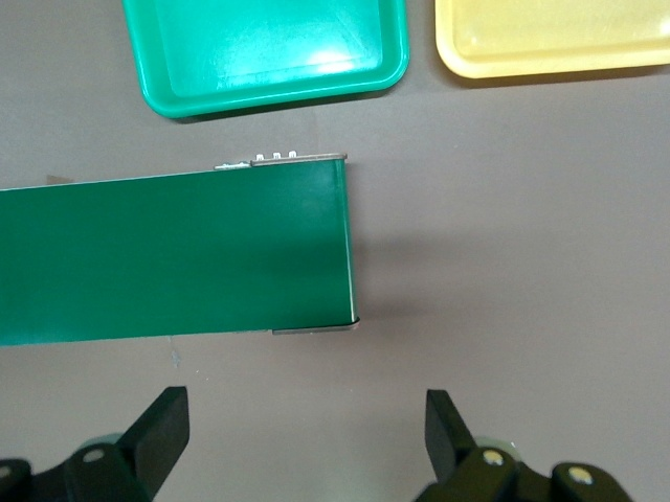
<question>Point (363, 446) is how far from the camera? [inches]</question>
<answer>19.1 in</answer>
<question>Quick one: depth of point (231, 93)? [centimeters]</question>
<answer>39.2 cm</answer>
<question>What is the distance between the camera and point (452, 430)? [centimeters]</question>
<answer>11.8 cm</answer>
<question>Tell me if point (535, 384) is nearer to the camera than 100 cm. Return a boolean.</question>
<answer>true</answer>
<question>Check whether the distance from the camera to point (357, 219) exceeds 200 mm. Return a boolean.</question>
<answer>true</answer>
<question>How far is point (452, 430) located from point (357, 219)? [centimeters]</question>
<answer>31.7 cm</answer>
